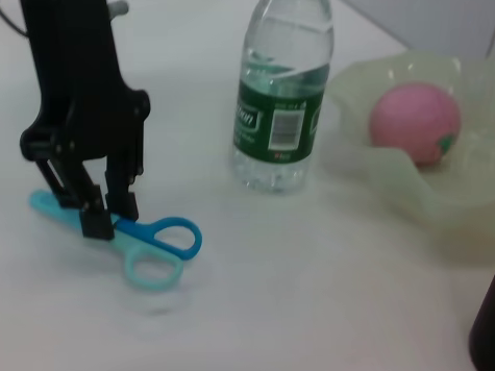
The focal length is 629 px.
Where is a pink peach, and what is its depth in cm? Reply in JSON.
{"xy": [416, 123], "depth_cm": 46.0}
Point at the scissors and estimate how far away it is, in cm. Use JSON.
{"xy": [159, 251], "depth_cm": 39.1}
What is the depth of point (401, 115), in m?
0.464
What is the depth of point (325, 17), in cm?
39.6
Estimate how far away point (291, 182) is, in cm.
45.3
